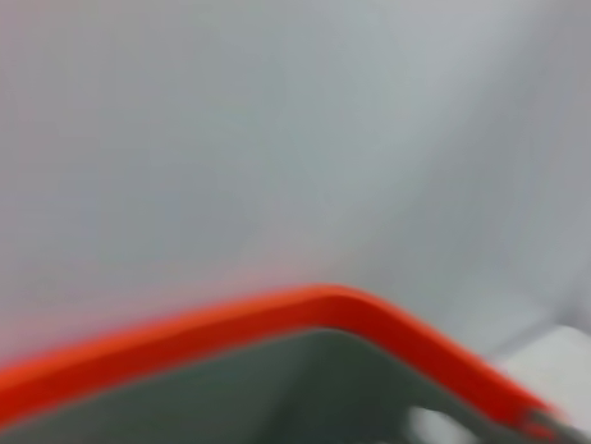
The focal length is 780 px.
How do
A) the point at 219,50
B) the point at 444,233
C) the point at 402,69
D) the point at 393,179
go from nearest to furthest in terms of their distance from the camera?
the point at 219,50 → the point at 402,69 → the point at 393,179 → the point at 444,233

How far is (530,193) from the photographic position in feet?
2.053

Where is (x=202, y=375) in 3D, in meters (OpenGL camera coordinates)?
(-0.046, -0.077, -0.385)

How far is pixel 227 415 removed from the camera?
42.2 cm

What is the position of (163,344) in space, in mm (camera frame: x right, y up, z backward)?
(-60, -56, -352)

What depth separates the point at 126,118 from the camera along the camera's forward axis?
0.289 meters

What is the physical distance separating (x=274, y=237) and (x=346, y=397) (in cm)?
11.1

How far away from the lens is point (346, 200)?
1.411 feet

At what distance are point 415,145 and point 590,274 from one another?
516 millimetres

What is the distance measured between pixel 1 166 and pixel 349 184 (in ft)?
0.682

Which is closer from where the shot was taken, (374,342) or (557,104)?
(374,342)

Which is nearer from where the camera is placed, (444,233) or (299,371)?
(299,371)

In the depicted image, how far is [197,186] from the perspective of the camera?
0.336 metres

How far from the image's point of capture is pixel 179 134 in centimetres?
31.4

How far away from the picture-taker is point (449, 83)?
1.454ft

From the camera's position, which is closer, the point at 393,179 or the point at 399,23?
the point at 399,23

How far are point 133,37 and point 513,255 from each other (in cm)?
47.7

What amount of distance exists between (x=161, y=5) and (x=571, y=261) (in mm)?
647

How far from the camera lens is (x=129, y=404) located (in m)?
0.354

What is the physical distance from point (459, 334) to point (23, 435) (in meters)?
0.445

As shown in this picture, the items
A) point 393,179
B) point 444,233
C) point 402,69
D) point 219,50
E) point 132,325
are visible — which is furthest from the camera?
point 444,233

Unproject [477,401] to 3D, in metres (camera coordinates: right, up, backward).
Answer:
(0.092, -0.091, -0.399)

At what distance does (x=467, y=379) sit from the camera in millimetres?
401
